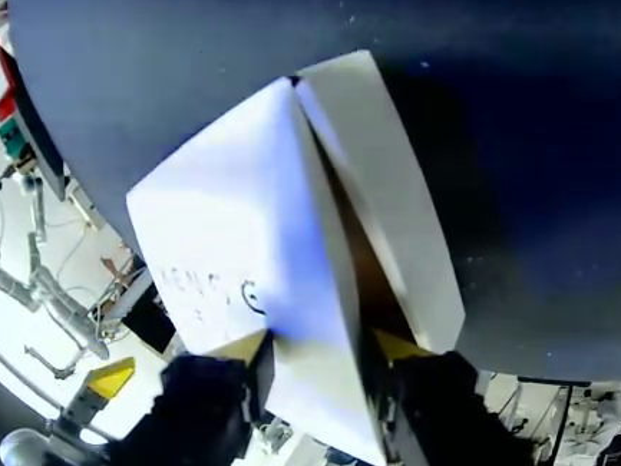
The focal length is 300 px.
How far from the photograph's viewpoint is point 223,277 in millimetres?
121

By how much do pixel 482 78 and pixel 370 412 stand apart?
0.12 meters

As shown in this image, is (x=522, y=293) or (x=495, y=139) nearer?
(x=495, y=139)

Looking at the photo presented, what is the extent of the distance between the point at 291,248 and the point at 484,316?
12.7cm

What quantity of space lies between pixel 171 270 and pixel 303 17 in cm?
14.8

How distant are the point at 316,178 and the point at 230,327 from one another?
0.09m

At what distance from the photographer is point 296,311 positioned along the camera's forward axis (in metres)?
0.10

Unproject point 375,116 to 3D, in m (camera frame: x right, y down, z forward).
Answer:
(0.019, -0.034, 0.083)

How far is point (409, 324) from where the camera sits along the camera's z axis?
9.5 cm

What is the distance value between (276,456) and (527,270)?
169.54 inches

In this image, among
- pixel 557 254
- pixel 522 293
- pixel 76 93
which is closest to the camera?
pixel 557 254

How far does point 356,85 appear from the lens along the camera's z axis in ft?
0.26

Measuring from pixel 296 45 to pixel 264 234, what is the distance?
69 mm

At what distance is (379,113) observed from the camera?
84mm

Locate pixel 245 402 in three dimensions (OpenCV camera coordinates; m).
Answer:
(-0.018, 0.047, 0.073)

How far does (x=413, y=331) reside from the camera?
9.6cm

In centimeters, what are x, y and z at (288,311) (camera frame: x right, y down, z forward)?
(-0.7, 2.7, 10.0)

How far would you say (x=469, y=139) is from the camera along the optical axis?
8.7cm

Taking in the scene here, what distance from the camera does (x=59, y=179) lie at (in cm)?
93.1

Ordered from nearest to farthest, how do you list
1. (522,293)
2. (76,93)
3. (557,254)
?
(557,254), (522,293), (76,93)

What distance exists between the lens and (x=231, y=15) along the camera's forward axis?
9.5 centimetres

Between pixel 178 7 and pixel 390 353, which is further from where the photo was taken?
pixel 178 7

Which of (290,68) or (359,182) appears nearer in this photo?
(359,182)
